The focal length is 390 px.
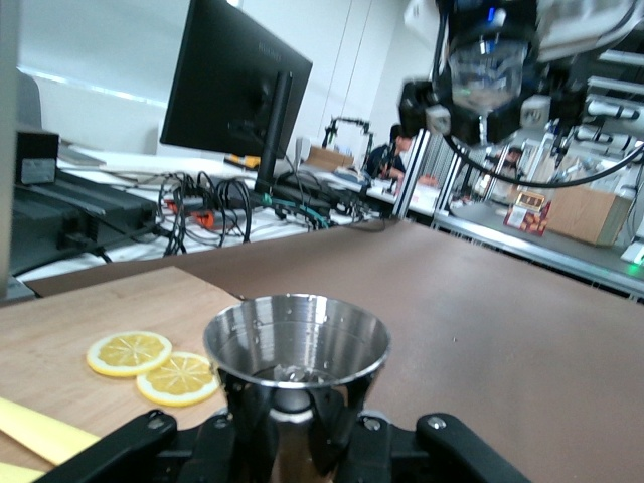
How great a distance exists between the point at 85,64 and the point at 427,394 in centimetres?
244.9

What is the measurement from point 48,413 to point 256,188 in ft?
2.74

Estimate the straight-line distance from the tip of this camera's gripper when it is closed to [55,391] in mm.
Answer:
182

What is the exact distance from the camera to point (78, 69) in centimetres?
205.3

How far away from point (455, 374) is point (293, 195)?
2.458 feet

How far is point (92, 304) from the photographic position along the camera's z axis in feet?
1.16

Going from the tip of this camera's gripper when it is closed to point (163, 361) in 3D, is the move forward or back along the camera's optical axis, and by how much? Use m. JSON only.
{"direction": "forward", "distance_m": 0.130}

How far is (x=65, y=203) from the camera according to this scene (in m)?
0.48

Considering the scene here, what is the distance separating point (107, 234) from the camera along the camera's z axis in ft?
1.64

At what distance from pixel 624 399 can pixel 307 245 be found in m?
0.55

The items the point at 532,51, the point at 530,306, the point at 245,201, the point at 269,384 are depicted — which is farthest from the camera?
the point at 530,306

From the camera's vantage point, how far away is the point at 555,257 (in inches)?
70.60

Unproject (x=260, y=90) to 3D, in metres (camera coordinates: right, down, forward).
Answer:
(-0.169, -0.401, 1.000)

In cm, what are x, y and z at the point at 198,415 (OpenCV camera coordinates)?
(-8.5, 11.4, 26.1)

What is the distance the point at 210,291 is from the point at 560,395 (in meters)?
0.43

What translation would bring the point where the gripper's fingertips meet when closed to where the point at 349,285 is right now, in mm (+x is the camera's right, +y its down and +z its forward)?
(49, 1, 465)

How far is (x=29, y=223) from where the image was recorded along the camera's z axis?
411mm

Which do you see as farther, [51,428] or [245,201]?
[245,201]

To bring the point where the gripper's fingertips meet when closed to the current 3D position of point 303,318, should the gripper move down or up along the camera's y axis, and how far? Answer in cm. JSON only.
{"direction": "up", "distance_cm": 3.7}

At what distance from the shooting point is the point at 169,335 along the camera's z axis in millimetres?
338

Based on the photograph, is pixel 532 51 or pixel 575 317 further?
pixel 575 317

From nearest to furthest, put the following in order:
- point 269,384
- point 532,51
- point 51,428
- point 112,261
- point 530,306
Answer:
point 269,384 → point 51,428 → point 532,51 → point 112,261 → point 530,306

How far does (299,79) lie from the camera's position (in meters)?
1.15

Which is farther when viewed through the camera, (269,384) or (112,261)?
(112,261)

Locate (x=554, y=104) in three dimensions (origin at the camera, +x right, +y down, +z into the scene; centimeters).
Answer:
(18.5, -11.5, 31.3)

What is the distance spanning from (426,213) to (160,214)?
1.55 m

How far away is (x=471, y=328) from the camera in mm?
590
